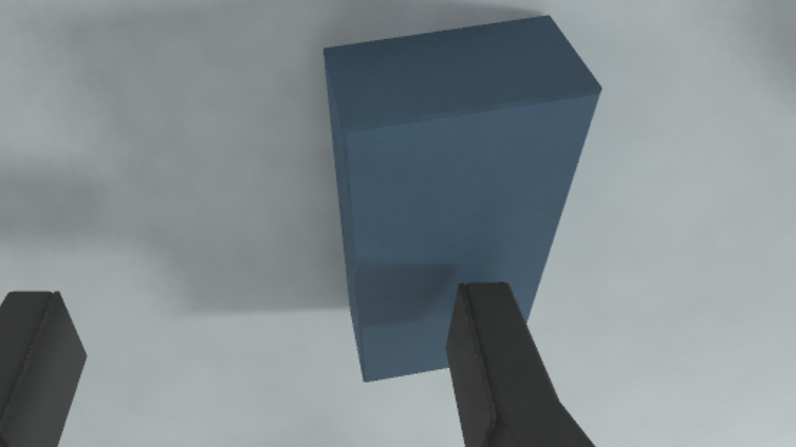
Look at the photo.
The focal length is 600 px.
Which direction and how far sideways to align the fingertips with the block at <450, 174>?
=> right: 30mm
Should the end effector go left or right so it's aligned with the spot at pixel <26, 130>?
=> left
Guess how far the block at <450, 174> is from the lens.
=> 90mm
